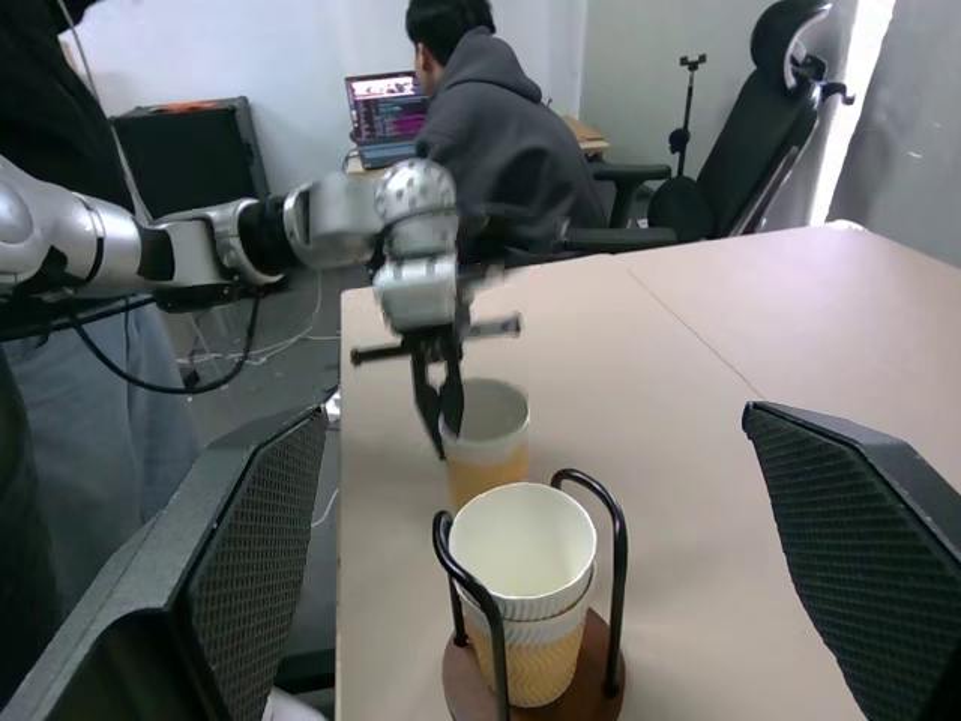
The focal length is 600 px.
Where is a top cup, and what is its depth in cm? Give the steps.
Location: (526, 539)
Edges: (486, 493), (575, 602)
Size in the image = sqrt((575 - 486)**2 + (602 - 493)**2) = 141 px
Actual size ~ 6.5 cm
Distance from the camera = focal length * actual size / size in the image = 600 * 6.5 / 141 = 27.7 cm
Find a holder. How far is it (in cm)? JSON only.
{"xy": [611, 687], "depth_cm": 31.3}
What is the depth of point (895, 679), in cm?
6.9
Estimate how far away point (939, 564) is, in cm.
6.3
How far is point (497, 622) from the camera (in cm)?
25.5
